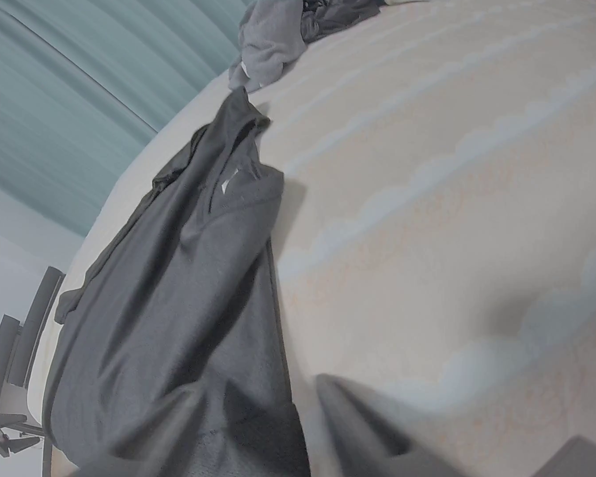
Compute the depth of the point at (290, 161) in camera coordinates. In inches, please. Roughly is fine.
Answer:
6 in
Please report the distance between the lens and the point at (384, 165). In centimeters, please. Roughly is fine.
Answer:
12 cm
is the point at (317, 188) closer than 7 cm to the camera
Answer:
no
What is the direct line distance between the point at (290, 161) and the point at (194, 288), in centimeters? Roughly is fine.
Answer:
11 cm
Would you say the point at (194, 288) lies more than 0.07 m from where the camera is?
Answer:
yes
